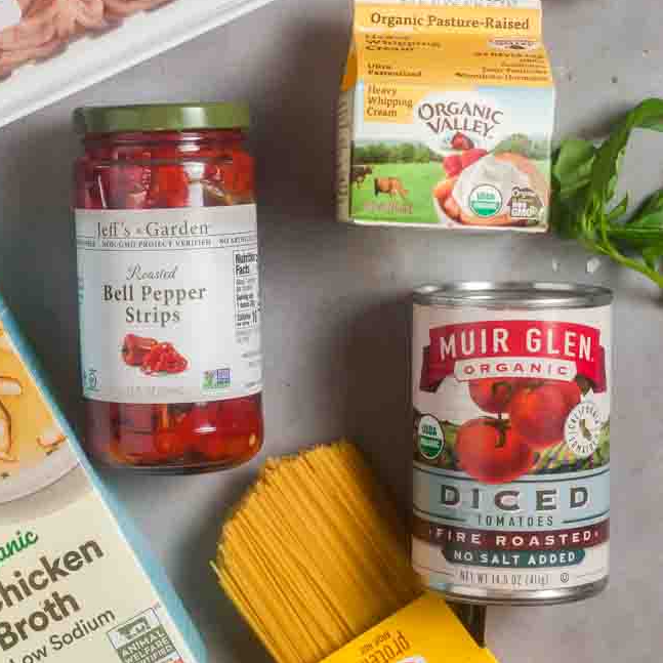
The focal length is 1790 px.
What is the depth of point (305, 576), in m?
0.689
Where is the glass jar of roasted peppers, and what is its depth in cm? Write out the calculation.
Pixel: (168, 287)
Edge pixels: (160, 107), (176, 469)
Span in pixels = √((176 − 160)² + (469 − 107)²) = 362 px
Physical span ≈ 13.0 cm
Depth = focal length × physical span ÷ span in pixels = 1790 × 13.0 ÷ 362 = 64.3 cm
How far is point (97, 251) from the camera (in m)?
0.644
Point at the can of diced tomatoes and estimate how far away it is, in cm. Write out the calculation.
Pixel: (509, 441)
Edge pixels: (509, 286), (512, 601)
Span in pixels = √((512 − 509)² + (601 − 286)²) = 315 px
Physical span ≈ 11.1 cm
Depth = focal length × physical span ÷ span in pixels = 1790 × 11.1 ÷ 315 = 63.1 cm
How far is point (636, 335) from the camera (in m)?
0.710
